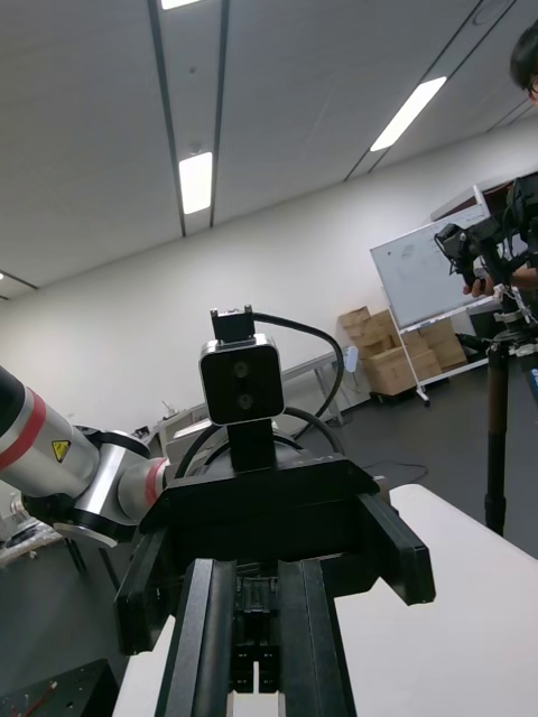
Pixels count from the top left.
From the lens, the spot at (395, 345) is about 495.2 centimetres away.
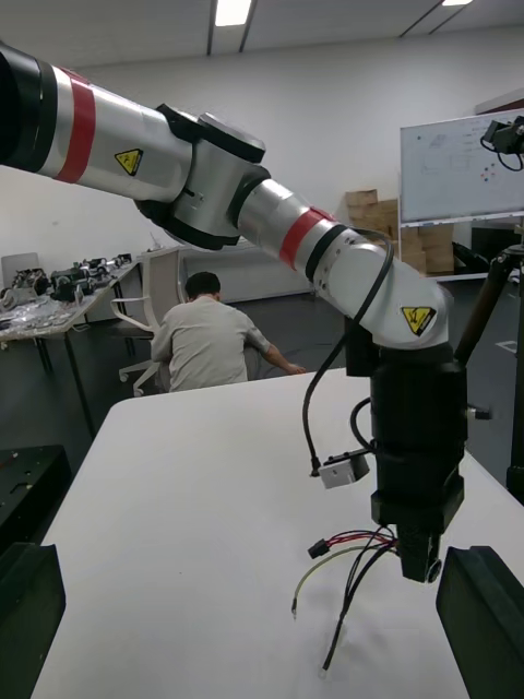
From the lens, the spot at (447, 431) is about 36.3 centimetres away.
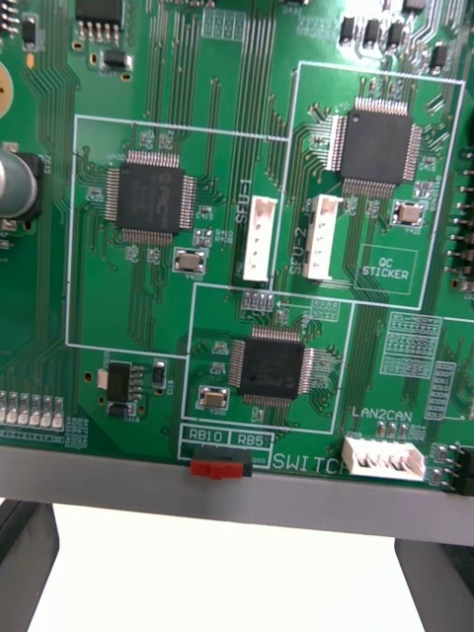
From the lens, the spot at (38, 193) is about 6.0 centimetres away.
